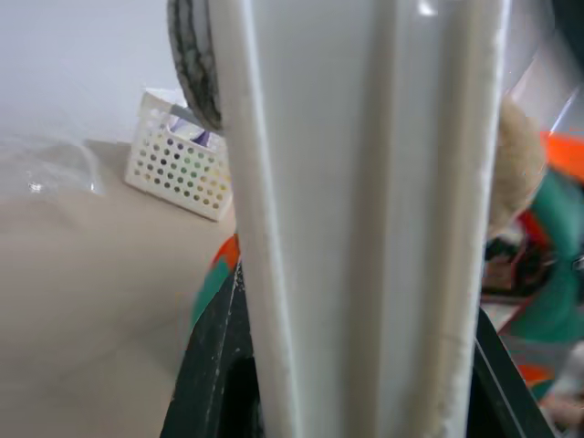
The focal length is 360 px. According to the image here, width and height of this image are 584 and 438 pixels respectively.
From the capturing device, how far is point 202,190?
0.510 metres

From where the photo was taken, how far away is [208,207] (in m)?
0.517

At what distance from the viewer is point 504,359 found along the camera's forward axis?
65 mm

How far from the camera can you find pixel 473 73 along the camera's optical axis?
5.6cm

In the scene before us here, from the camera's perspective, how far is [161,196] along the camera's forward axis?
528 millimetres

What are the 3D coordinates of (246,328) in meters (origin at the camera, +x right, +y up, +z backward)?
(-0.008, -0.020, -0.065)

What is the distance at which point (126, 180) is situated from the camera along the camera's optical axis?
1.742 ft

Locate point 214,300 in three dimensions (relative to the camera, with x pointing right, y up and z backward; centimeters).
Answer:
(-1.5, -1.6, -7.2)

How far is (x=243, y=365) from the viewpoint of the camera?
0.202 ft

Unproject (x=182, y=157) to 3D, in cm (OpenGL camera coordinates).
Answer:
(-15.3, 8.9, -50.4)

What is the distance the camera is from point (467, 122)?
0.187 feet

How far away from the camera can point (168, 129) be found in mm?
495
